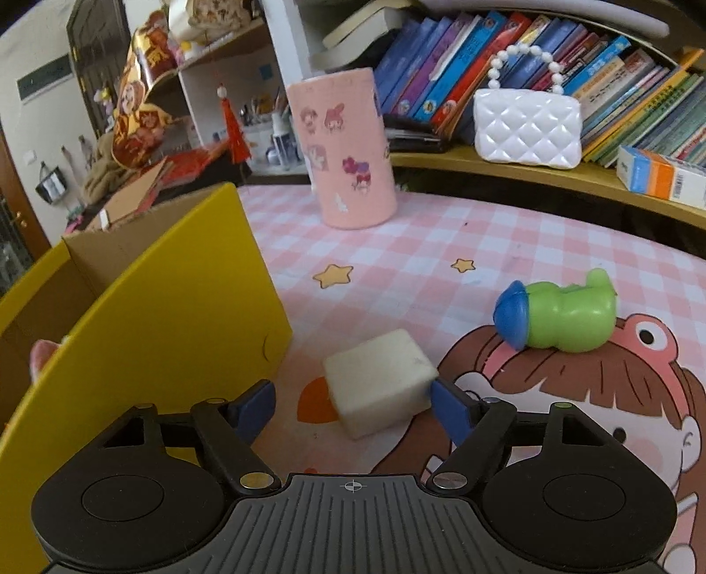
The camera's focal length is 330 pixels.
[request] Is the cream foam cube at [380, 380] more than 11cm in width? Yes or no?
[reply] no
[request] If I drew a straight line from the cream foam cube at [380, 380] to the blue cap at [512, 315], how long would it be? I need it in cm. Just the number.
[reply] 8.0
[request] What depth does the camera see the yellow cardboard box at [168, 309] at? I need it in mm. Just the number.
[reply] 120
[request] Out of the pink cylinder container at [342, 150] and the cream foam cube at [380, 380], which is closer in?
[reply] cream foam cube
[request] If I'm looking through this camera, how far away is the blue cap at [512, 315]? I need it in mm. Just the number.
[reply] 166
